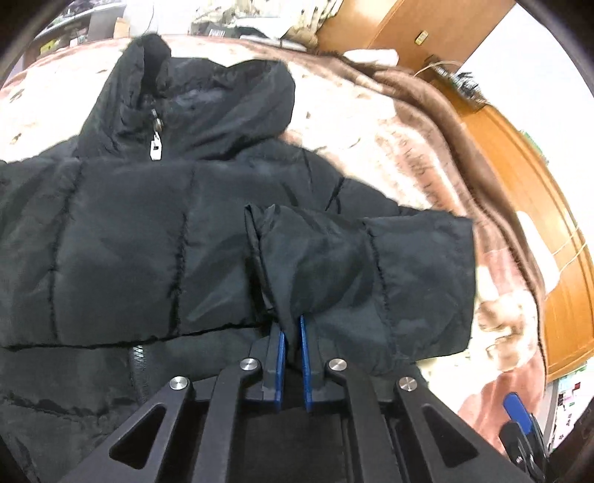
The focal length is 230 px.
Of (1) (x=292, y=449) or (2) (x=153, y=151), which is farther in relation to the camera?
(2) (x=153, y=151)

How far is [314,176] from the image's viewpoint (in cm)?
24.4

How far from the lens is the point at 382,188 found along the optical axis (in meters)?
0.331

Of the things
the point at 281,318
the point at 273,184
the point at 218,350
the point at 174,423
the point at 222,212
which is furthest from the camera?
the point at 273,184

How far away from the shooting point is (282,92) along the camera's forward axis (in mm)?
227

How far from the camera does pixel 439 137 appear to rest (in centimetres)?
44.0

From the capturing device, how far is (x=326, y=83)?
0.564 metres

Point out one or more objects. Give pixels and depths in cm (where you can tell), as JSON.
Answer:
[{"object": "black puffer jacket", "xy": [123, 252], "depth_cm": 11.7}, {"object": "wooden headboard", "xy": [550, 230]}]

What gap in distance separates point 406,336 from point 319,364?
4.32 inches

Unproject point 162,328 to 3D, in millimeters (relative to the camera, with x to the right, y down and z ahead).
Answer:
(-84, 44, 123)

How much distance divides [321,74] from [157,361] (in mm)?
878

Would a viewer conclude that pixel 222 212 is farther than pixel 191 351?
Yes

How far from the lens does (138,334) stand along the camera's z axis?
0.116 metres

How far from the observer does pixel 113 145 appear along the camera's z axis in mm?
155

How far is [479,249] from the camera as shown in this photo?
0.330 meters

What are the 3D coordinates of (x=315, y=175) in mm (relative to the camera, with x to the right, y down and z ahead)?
(24, -95, 245)

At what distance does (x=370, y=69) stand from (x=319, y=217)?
2.855ft

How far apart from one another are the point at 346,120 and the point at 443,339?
48.2cm
